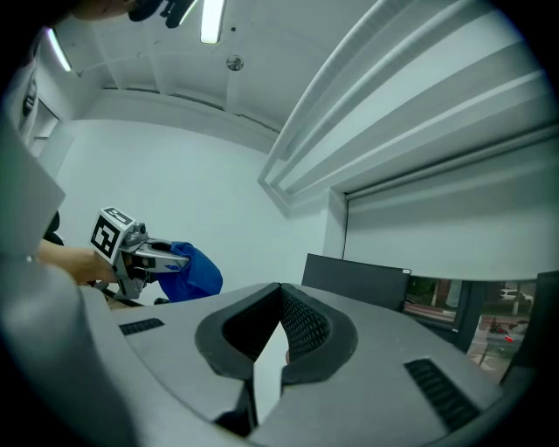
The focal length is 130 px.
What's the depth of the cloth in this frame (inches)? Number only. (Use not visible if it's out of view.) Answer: 7.5
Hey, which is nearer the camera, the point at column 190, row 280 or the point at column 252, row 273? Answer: point at column 190, row 280
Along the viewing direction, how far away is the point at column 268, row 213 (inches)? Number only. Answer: 67.6
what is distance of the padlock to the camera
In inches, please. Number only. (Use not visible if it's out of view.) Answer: not visible
